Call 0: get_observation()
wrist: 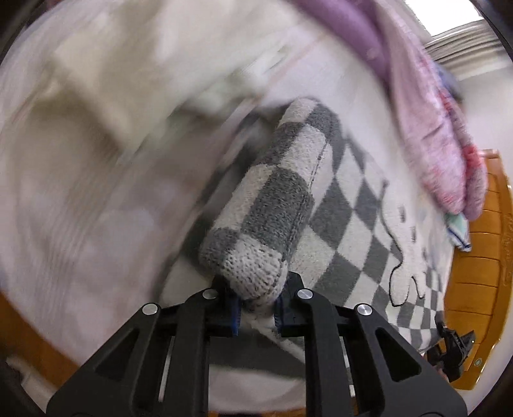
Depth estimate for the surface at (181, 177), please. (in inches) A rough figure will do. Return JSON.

{"answer_in": 6}

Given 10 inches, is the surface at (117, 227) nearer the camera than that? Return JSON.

{"answer": true}

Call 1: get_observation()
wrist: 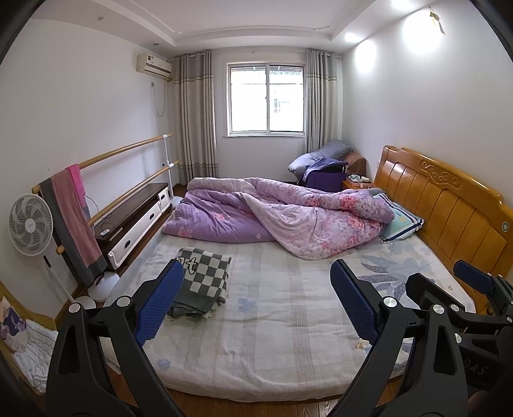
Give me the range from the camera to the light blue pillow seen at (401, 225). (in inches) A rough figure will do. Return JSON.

{"answer_in": 47}

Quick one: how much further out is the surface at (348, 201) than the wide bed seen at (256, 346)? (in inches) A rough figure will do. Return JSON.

{"answer_in": 24}

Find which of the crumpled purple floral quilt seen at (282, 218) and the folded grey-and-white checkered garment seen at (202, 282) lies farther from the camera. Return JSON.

{"answer": "crumpled purple floral quilt"}

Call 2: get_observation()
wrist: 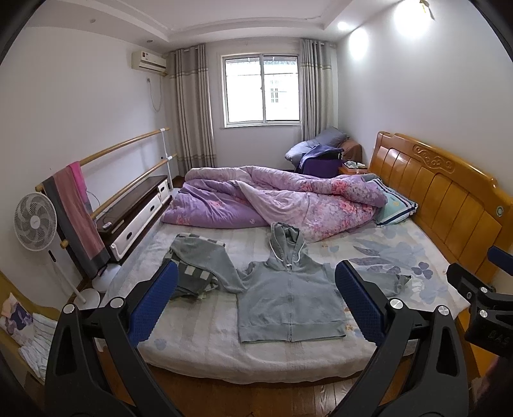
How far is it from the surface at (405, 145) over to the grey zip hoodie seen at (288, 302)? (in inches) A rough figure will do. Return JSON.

{"answer_in": 63}

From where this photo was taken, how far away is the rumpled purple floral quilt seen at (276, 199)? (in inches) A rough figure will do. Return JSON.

{"answer_in": 55}

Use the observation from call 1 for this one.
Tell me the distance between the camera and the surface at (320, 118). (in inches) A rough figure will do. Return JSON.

{"answer_in": 123}

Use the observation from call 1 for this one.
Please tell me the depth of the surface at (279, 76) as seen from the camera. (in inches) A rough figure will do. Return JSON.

{"answer_in": 118}

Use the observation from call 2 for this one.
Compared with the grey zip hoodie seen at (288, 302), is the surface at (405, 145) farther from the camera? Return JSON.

{"answer": true}

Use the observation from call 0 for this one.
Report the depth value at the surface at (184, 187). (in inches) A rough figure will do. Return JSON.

{"answer_in": 7}

